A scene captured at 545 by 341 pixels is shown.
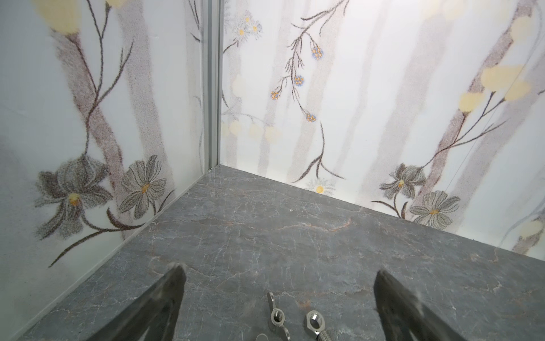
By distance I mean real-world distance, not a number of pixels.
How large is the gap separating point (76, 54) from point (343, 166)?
19.61 inches

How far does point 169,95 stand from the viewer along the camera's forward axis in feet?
1.180

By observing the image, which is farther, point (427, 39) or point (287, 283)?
point (427, 39)

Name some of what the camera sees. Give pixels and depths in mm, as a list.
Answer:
- silver wing nut [277, 317]: 237 mm
- silver hex nut [314, 320]: 247 mm

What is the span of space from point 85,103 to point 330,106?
0.421m

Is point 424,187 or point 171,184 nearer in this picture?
point 171,184

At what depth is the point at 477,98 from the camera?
1.242 ft

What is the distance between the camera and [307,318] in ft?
0.787

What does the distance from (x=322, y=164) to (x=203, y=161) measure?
325mm

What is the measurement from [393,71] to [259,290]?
45.3 centimetres

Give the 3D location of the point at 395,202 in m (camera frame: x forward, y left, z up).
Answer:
(0.494, -0.304, -0.083)

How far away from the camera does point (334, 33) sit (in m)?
0.386

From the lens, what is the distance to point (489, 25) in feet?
1.096

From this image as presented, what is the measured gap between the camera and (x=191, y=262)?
28.5 cm

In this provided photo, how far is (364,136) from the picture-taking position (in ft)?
1.487

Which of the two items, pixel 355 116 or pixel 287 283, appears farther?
pixel 355 116

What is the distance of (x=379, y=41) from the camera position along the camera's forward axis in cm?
37.6

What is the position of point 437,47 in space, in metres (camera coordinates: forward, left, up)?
(0.361, -0.301, 0.216)
